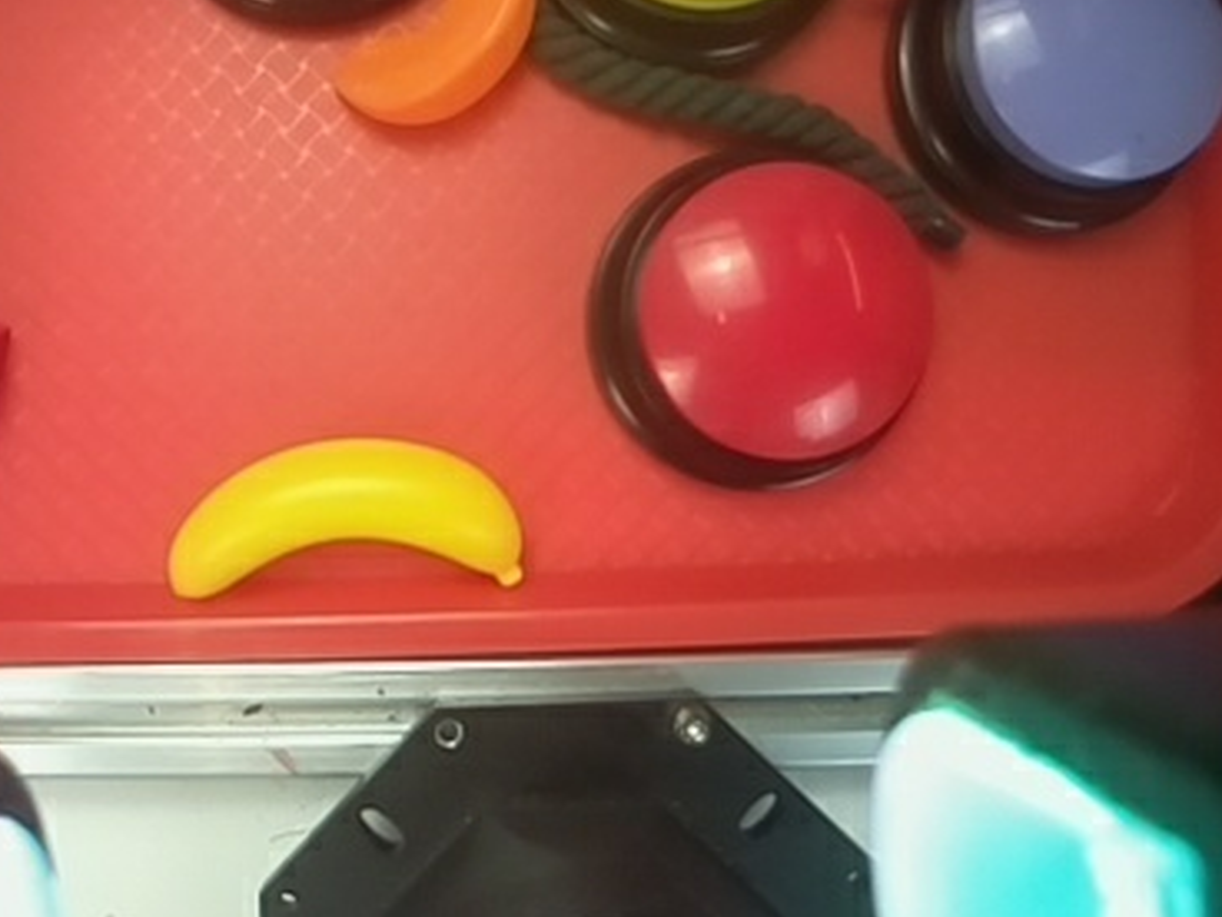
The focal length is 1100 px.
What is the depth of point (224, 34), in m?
0.289
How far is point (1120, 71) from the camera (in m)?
0.264
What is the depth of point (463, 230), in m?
0.289
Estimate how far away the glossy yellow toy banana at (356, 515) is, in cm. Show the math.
Physical size ≈ 8.2 cm
Opposite edges: (184, 523), (513, 509)
Size in the image = √((513 − 184)² + (523 − 509)²) = 329 px
Depth = focal length × physical size / size in the image = 1100 × 8.2 / 329 = 27.4 cm
